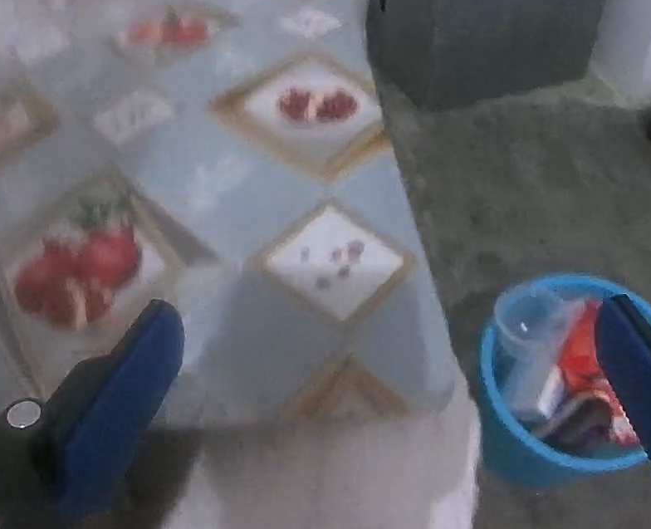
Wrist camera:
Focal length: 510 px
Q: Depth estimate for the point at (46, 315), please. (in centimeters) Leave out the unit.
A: 23.5
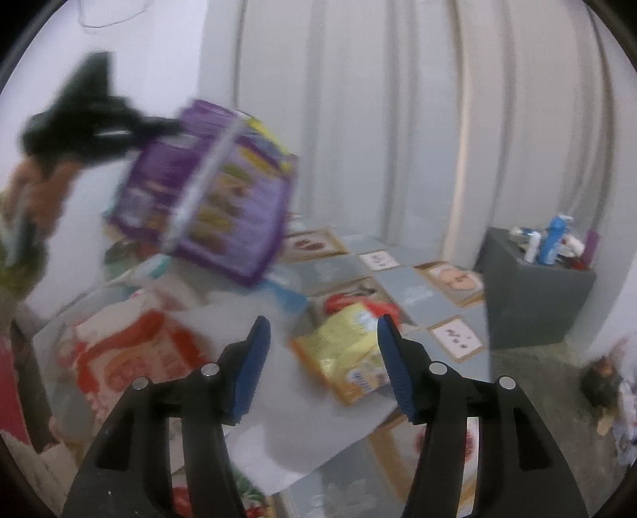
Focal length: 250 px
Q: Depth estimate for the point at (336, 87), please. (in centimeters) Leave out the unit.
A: 93.2
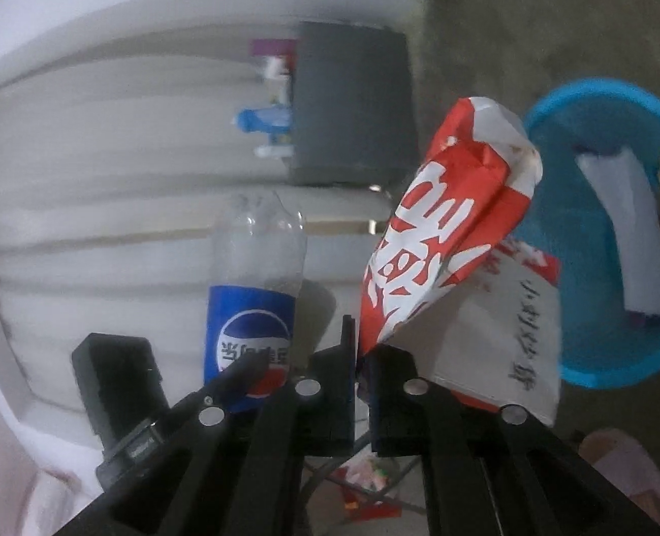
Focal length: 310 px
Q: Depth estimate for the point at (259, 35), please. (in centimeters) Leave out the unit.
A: 89.6
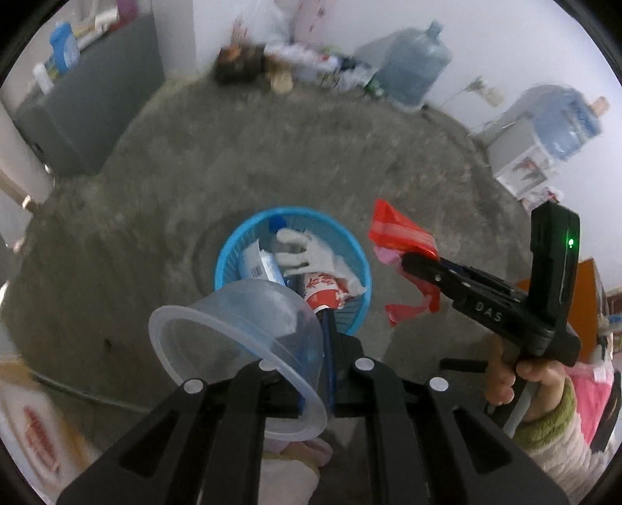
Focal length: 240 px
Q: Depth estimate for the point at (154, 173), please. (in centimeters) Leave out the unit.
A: 58.8
